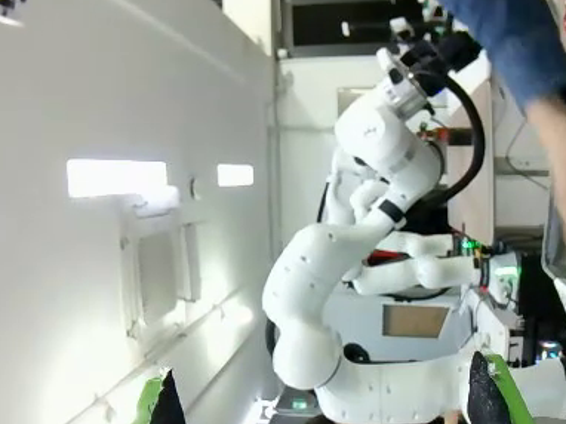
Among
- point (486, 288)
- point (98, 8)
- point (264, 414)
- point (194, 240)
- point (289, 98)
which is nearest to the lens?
point (486, 288)

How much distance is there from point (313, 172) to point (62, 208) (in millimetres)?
4062

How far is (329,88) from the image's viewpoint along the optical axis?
6.097m

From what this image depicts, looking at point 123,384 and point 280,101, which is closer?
point 123,384

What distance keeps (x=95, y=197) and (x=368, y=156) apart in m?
1.983

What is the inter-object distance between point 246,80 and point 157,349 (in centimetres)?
302.3

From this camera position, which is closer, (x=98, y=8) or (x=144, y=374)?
(x=98, y=8)

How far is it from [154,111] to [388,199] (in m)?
2.610

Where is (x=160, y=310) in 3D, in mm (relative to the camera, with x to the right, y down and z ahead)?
(-768, 609, 3282)

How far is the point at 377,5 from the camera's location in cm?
599.1

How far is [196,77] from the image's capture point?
3.982 m

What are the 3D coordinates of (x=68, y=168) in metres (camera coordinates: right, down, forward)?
(-0.988, -0.212, 2.360)

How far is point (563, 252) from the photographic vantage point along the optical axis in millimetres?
870

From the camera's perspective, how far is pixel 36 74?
210.0 cm

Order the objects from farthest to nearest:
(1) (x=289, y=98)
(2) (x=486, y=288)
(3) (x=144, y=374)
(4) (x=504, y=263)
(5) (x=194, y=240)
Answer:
(1) (x=289, y=98) → (5) (x=194, y=240) → (3) (x=144, y=374) → (2) (x=486, y=288) → (4) (x=504, y=263)

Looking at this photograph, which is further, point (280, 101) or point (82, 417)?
point (280, 101)

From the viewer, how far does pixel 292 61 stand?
618.9 cm

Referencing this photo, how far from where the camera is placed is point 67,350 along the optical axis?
7.445 feet

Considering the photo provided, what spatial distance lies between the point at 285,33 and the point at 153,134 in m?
3.472

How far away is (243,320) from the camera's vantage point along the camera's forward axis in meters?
4.813

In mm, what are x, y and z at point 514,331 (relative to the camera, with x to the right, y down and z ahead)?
(881, 445, 1885)

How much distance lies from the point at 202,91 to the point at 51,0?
1980 mm

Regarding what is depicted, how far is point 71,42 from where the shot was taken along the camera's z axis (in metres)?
2.355
